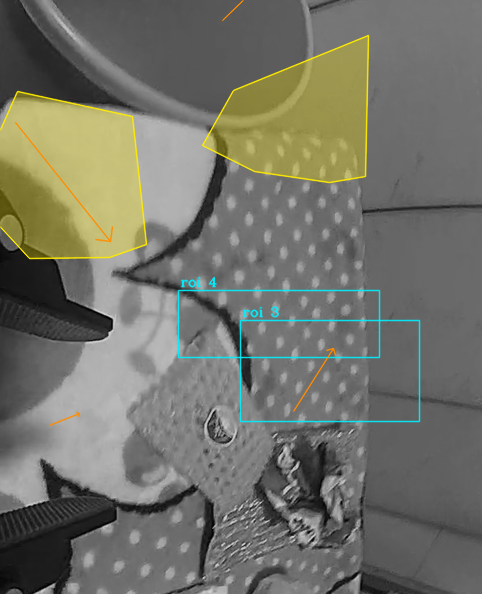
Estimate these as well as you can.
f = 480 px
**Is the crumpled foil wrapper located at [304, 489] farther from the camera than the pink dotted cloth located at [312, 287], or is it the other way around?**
pink dotted cloth

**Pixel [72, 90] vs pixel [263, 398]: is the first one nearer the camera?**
yes

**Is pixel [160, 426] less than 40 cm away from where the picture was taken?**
yes

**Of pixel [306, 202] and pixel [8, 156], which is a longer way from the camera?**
pixel [306, 202]

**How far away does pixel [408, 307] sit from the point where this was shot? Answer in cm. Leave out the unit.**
88.0

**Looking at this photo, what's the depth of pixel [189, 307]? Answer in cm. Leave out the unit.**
24.1

